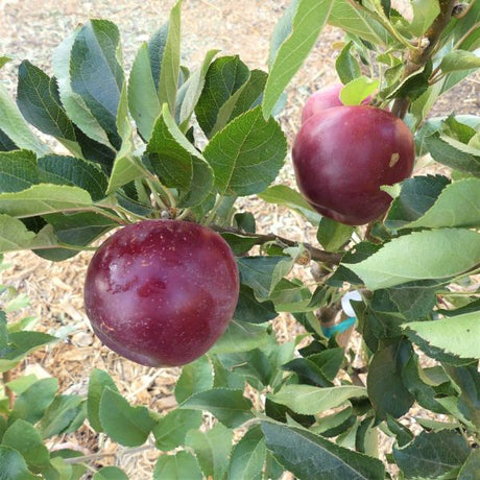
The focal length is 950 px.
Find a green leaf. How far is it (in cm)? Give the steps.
Pixel: (95, 68)
Edge pixels: (91, 20), (115, 147)
Size in the image = sqrt((115 - 91)^2 + (147 - 20)^2) = 129 px
Real size: about 6.8 cm
Depth = focal length * real size / size in the image = 950 * 6.8 / 129 = 50.1 cm
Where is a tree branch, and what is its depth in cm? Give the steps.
Pixel: (284, 241)
Edge pixels: (209, 225), (340, 259)
Size in the image = sqrt((340 - 209)^2 + (259 - 225)^2) = 135 px
Real size: about 8.2 cm
Depth = focal length * real size / size in the image = 950 * 8.2 / 135 = 57.7 cm
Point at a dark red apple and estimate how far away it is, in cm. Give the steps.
Pixel: (162, 291)
Edge pixels: (90, 319), (235, 262)
Size in the image = sqrt((235 - 90)^2 + (319 - 262)^2) = 156 px
Real size: about 7.7 cm
Depth = focal length * real size / size in the image = 950 * 7.7 / 156 = 46.9 cm
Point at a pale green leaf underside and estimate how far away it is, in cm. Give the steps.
Pixel: (315, 398)
Edge pixels: (270, 399), (365, 393)
Size in the image = sqrt((365 - 270)^2 + (399 - 393)^2) = 95 px
Real size: about 5.9 cm
Depth = focal length * real size / size in the image = 950 * 5.9 / 95 = 59.0 cm
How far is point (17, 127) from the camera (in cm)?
49.7
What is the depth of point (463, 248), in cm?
43.9
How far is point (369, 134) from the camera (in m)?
0.51
